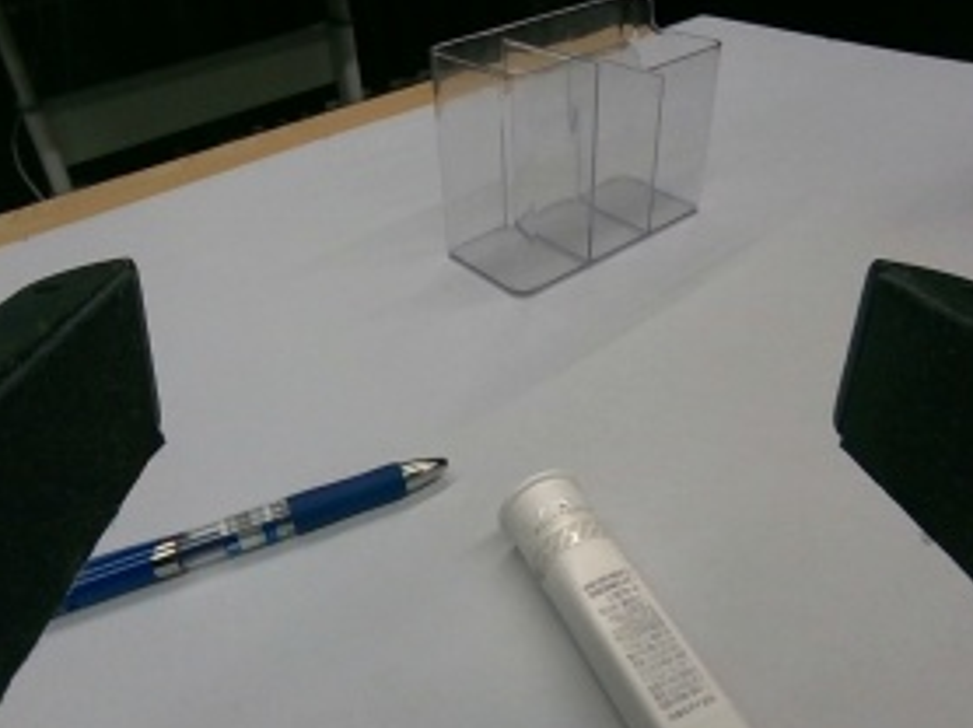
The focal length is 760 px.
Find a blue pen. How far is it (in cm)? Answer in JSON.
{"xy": [148, 561], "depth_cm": 23.4}
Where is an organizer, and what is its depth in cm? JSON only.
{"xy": [575, 89], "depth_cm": 29.6}
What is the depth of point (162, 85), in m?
1.707
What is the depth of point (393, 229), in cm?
41.3
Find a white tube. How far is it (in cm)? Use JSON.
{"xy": [673, 705], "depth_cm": 17.2}
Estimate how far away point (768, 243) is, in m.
0.371
